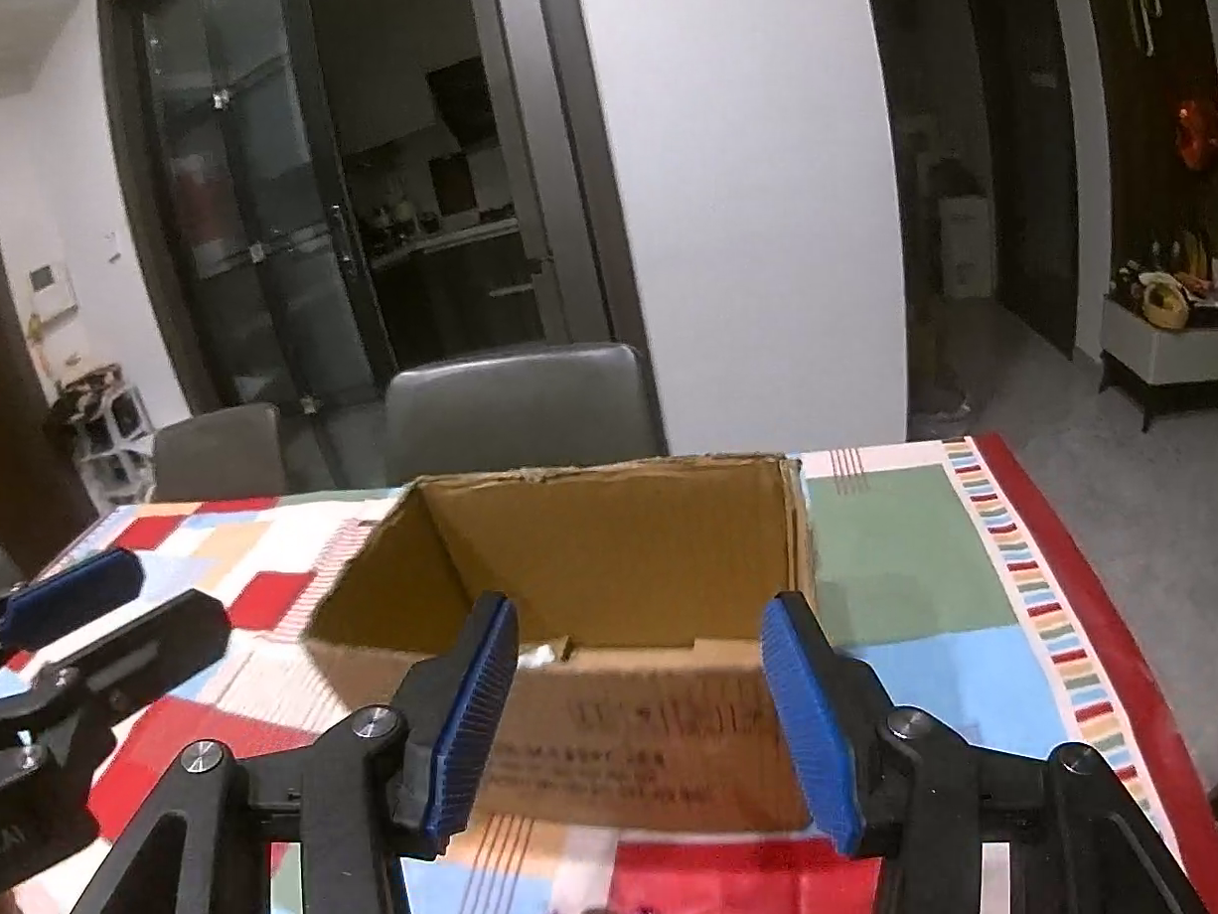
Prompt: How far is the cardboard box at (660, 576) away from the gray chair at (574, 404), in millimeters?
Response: 367

